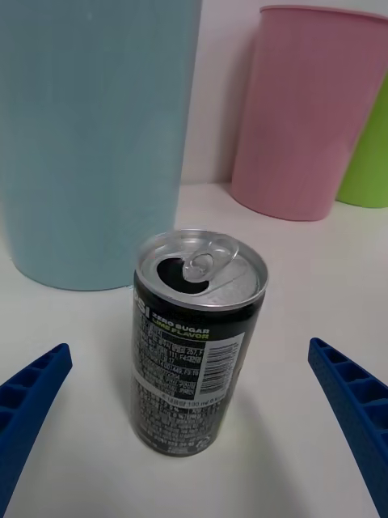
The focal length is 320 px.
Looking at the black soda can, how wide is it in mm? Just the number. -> 48
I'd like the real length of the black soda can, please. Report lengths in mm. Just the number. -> 112
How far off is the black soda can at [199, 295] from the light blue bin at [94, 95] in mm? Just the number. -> 139
